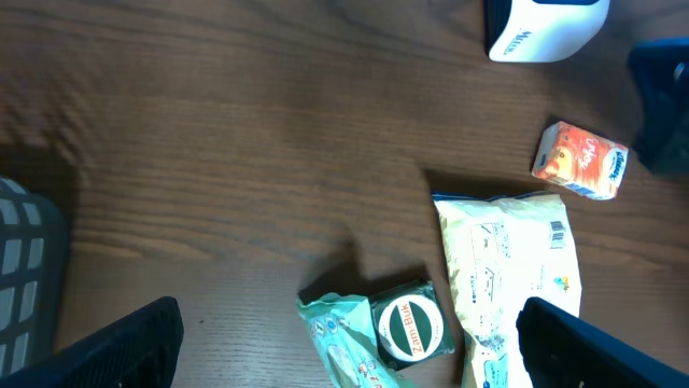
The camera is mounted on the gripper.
1. What is the current distance between the fingertips and the barcode at (556, 225)?
26.6 centimetres.
2. Need depth of the small orange packet at (579, 162) from the camera.
31.7 centimetres.
3. Which direction, left or right, aligns the end effector with the small orange packet at (579, 162)?
Right.
